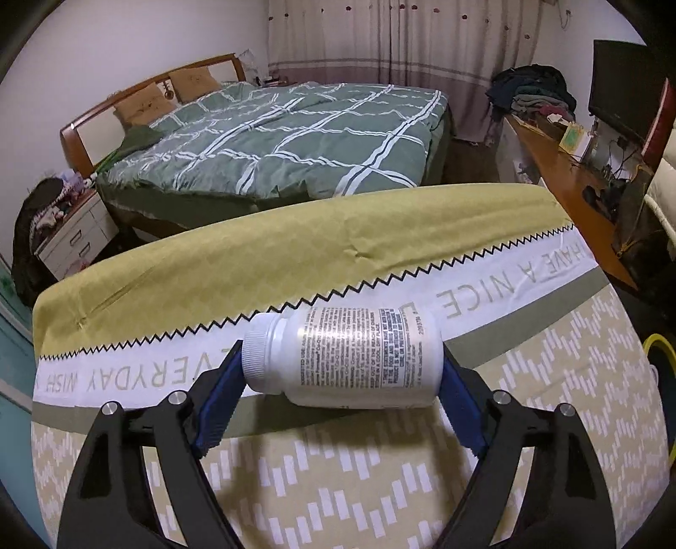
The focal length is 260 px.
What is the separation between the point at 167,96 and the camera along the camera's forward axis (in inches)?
57.44

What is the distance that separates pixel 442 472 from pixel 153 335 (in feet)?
0.649

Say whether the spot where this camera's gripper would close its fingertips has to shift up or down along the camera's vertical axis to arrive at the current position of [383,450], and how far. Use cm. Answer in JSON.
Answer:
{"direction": "down", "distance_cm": 4.9}

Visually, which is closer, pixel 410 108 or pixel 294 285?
pixel 294 285

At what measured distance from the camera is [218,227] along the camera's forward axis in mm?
181

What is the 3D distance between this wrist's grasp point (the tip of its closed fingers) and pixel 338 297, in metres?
0.038

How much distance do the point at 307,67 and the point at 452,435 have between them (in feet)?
11.086

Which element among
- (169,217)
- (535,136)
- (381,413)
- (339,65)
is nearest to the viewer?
(381,413)

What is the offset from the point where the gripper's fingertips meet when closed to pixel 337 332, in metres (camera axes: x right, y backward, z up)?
(0.001, 0.031, 0.014)

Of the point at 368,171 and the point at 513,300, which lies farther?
the point at 368,171

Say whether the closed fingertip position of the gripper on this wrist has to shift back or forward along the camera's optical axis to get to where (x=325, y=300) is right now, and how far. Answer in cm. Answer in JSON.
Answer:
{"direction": "forward", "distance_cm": 3.0}

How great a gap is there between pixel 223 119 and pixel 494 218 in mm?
1498

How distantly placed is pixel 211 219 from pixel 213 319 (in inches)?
28.47

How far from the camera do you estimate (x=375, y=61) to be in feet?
6.584

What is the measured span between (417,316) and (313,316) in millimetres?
44

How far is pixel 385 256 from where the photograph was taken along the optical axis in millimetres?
170

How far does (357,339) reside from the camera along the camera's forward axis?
3.85 inches

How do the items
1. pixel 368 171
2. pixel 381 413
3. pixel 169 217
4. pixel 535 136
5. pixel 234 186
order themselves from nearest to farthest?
pixel 381 413, pixel 368 171, pixel 234 186, pixel 169 217, pixel 535 136

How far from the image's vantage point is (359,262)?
0.169 meters

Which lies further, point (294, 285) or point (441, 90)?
point (441, 90)

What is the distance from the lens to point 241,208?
669mm

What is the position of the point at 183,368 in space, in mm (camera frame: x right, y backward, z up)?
(-94, -134, -56)

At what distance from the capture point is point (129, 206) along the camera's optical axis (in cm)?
100.9

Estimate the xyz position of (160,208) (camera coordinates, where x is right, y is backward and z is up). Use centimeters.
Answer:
(-71.8, -86.2, 28.9)

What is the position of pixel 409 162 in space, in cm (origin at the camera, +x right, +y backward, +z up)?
(19.9, -62.5, 31.1)

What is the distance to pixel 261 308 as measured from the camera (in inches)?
6.27

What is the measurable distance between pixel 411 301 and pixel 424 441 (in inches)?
3.30
